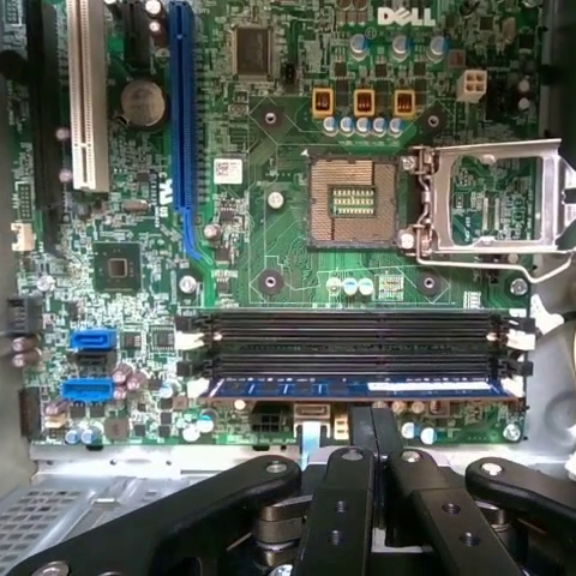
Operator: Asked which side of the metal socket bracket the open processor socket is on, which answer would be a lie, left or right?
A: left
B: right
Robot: B
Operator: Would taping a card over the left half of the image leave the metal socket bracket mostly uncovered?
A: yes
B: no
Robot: A
